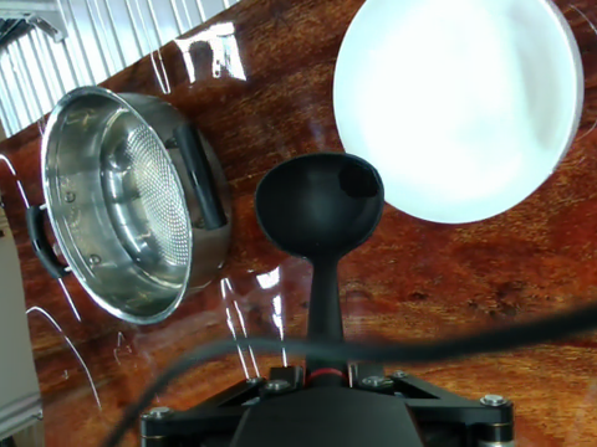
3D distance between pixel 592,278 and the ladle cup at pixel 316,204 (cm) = 26.5
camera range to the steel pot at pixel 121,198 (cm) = 78.7
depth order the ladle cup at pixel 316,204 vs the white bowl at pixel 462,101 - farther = white bowl
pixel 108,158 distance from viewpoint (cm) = 77.5
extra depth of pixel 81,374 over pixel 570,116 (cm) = 66.8
